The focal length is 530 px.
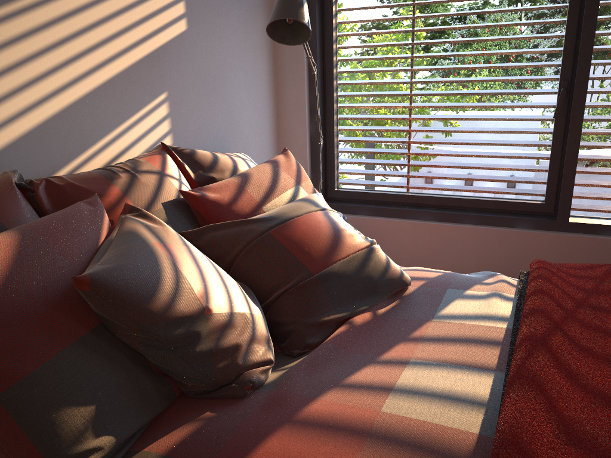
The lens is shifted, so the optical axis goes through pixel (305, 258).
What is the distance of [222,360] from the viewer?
1.32 metres

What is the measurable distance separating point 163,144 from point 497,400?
1.57 meters

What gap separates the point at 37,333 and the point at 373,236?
2466 mm

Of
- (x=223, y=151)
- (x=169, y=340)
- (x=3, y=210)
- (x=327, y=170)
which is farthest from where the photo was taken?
(x=327, y=170)

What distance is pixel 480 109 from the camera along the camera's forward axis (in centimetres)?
301

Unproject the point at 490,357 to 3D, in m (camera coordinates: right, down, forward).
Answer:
(0.50, 0.27, 1.42)

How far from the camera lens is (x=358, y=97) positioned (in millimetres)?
3277

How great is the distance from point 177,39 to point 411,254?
1798mm

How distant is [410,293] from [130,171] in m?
1.08

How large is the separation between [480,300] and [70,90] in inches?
63.9

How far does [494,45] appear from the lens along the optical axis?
288 cm

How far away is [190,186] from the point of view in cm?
211

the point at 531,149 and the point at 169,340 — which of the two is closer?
the point at 169,340

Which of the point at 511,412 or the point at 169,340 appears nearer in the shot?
the point at 511,412

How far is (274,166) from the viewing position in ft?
7.40

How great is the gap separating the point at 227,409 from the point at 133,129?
141 centimetres

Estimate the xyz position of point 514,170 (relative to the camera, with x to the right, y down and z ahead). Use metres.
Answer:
(1.20, -0.50, 3.03)

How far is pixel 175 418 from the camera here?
126cm

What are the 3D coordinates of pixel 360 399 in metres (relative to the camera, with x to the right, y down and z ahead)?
(0.13, 0.33, 1.24)

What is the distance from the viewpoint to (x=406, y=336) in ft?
5.20

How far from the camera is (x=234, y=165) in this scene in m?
2.33

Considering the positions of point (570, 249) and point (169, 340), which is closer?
point (169, 340)

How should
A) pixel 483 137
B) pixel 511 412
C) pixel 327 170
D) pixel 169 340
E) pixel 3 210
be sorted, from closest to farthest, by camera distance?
1. pixel 511 412
2. pixel 169 340
3. pixel 3 210
4. pixel 483 137
5. pixel 327 170
